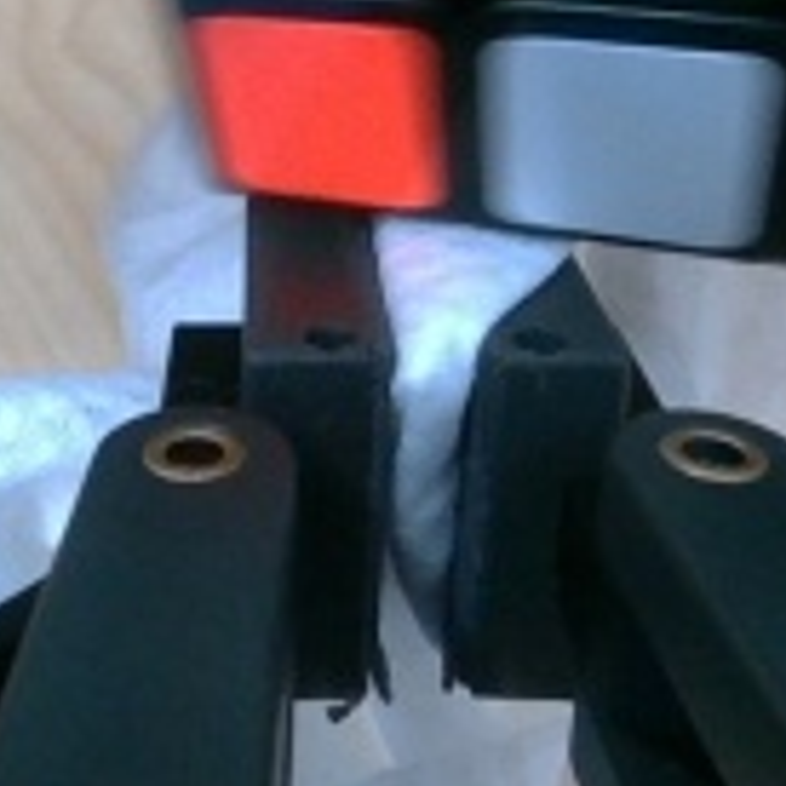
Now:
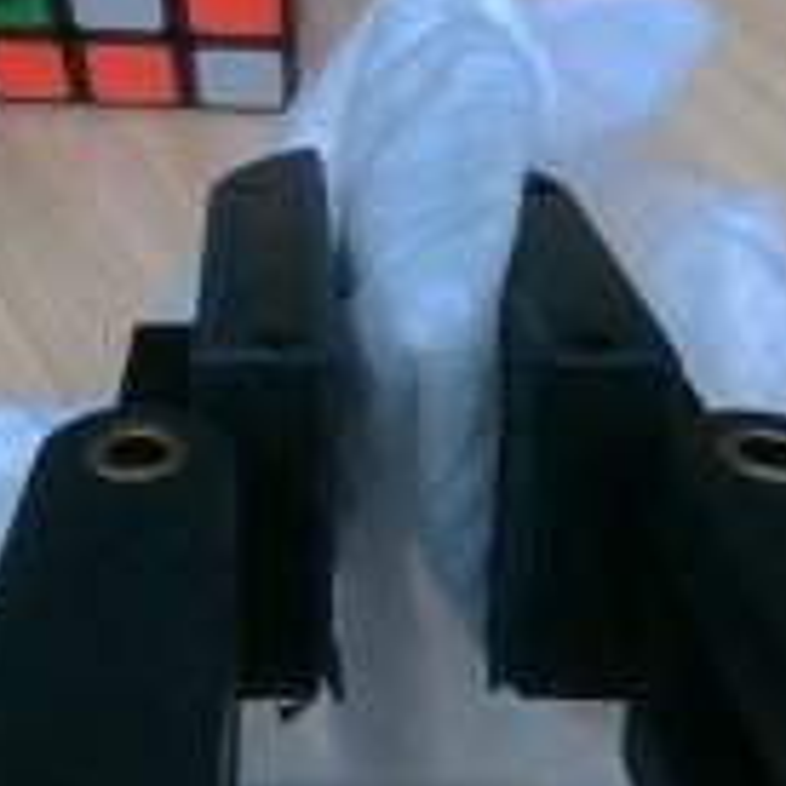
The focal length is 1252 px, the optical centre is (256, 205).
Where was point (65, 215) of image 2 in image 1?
hidden
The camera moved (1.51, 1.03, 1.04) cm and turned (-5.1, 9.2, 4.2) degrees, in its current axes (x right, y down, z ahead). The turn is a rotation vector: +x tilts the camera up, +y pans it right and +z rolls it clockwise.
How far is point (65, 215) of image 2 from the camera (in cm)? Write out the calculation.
In image 1: hidden, so can't triangulate
Depth by eye ~ 20.6 cm
